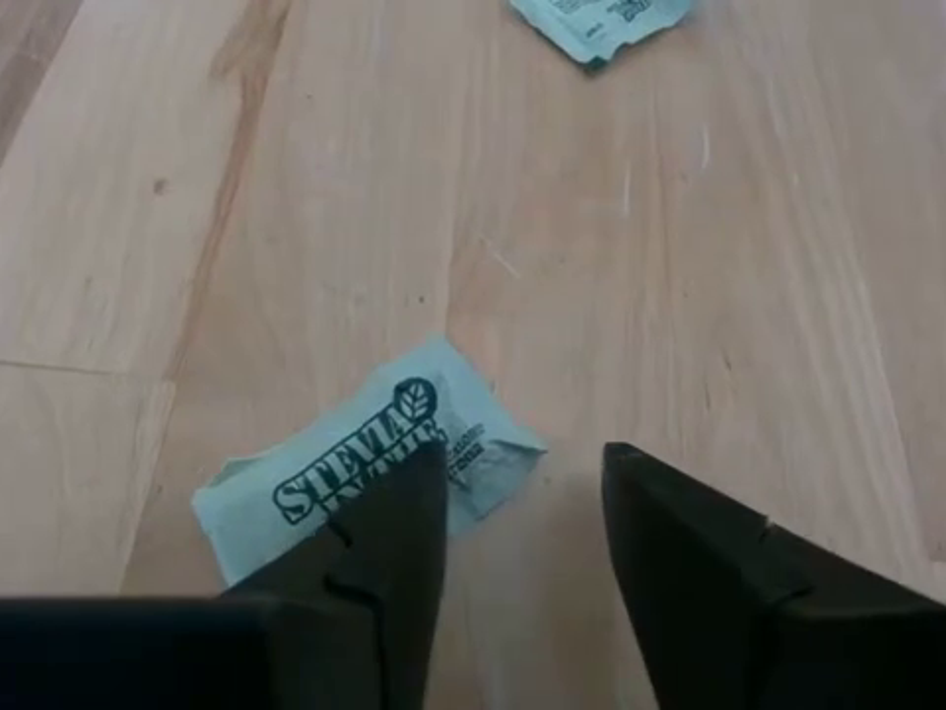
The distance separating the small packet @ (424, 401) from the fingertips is 2 centimeters.
